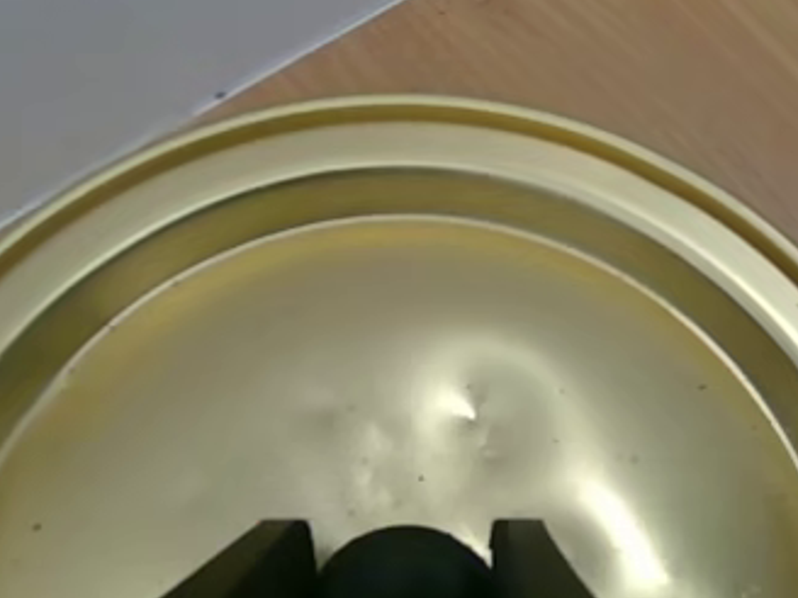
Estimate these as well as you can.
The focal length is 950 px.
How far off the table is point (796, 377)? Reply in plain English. It's 7 cm up.
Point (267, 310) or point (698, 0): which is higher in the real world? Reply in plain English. It's point (267, 310).
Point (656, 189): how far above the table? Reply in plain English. Its height is 7 cm.
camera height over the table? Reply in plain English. It's 21 cm up.
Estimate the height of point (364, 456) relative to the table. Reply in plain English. It's 6 cm up.
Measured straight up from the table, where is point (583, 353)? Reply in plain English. Its height is 7 cm.
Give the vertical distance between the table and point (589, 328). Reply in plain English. It's 7 cm up.
